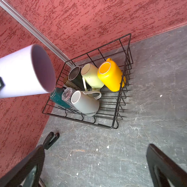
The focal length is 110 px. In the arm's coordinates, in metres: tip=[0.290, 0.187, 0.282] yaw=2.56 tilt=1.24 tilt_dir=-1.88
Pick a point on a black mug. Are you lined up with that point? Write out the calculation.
Black mug: pixel (75, 77)
Where the gripper would land if lowered vertically: (161, 172)
Offset right in the picture ≈ -0.217 m
Offset up in the picture ≈ 0.336 m
Picture right, in the arm's axes = (cos(yaw), sin(yaw)) = (cos(2.56), sin(2.56)) = (-0.836, 0.549)
Picture up, in the arm's axes = (-sin(yaw), cos(yaw)) = (-0.549, -0.836)
Move = offset right × picture right + offset up × picture up = -0.217 × (-0.836, 0.549) + 0.336 × (-0.549, -0.836) = (-0.003, -0.400) m
Target = tip + move = (0.290, 0.187) + (-0.003, -0.400) = (0.287, -0.213) m
Distance to move = √((-0.003)² + (-0.400)²) = 0.400 m
Lined up (within 0.02 m)? 0.400 ≥ 0.02, so no
